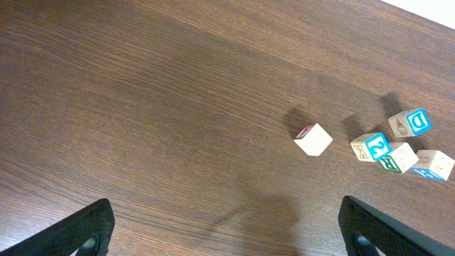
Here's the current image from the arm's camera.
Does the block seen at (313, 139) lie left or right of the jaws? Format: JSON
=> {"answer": "right"}
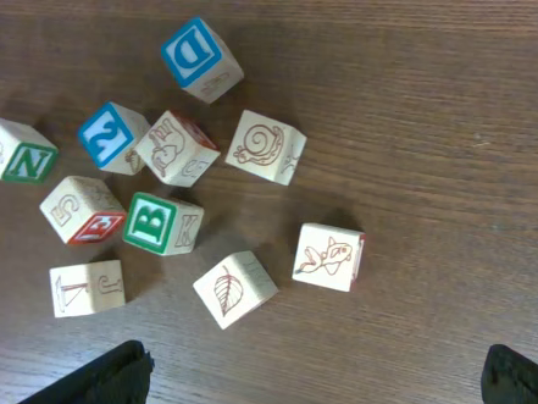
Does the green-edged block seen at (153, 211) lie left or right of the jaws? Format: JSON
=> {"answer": "left"}
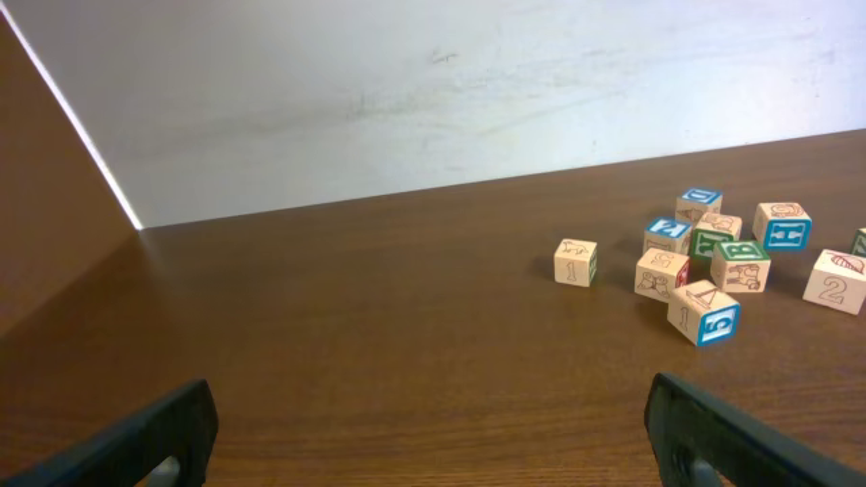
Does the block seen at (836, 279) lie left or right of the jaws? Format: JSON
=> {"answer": "right"}
